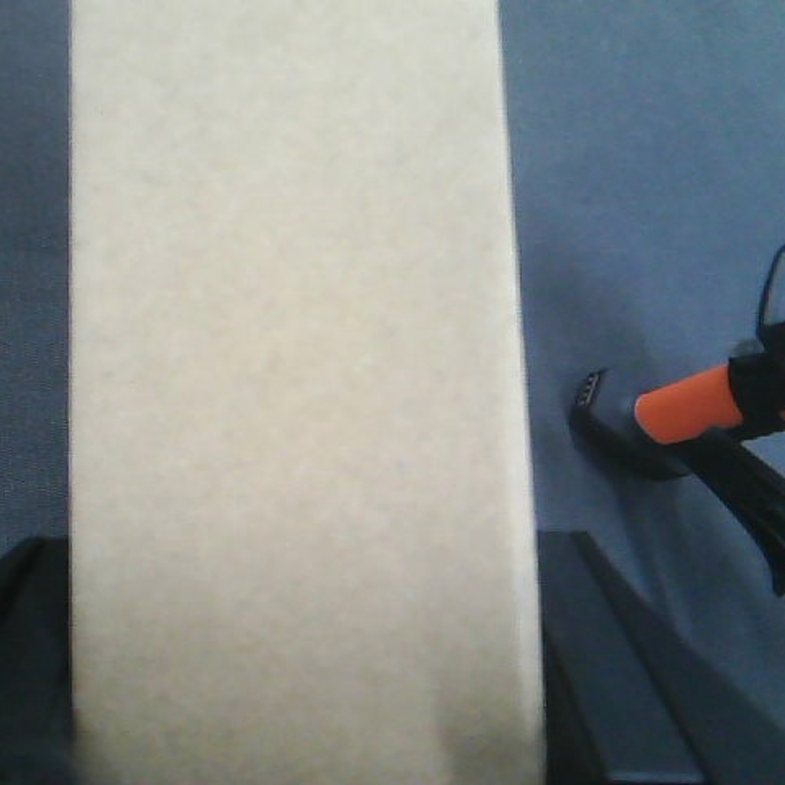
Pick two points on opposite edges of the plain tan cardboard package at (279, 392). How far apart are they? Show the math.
True size ≈ 4.6 cm
Edge pixels: (73, 394), (522, 390)
Size in pixels = √((522 − 73)² + (394 − 390)²) = 449 px
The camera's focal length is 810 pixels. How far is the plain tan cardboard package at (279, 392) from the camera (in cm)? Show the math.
Distance from the camera = focal length × true size / size in pixels = 810 × 4.6 / 449 = 8.3 cm
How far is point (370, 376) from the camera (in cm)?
8.2
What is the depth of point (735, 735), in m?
0.066
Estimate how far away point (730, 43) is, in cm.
61.2
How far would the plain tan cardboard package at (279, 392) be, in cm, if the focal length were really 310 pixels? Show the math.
Distance from the camera = focal length × true size / size in pixels = 310 × 4.6 / 449 = 3.2 cm
